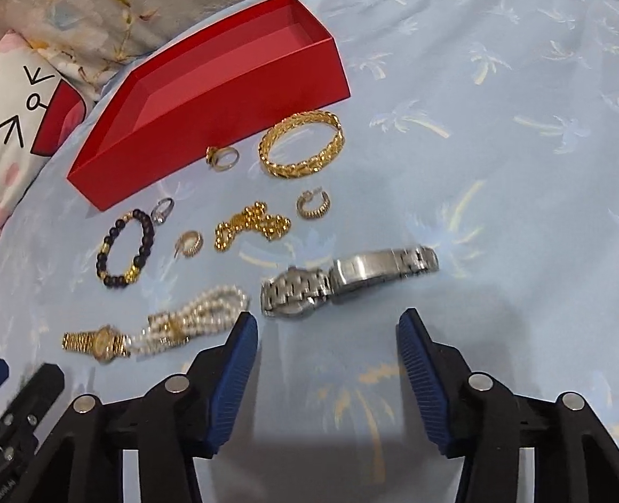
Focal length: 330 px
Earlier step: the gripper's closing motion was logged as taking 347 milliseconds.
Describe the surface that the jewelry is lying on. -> The jewelry is lying on a light blue fabric sheet with a pale palm-tree pattern.
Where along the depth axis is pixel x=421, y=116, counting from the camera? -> about 0.187 meters
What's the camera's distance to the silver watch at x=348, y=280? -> about 0.130 meters
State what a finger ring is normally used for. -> A finger ring is normally worn on a finger as decoration or as a symbol, such as of marriage.
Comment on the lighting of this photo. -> The lighting is soft and somewhat dim, with faint shadows on the fabric.
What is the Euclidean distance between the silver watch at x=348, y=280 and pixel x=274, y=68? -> about 0.152 meters
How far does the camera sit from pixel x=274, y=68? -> about 0.193 meters
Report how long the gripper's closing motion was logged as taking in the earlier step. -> The gripper's closing motion was logged as taking 347 milliseconds.
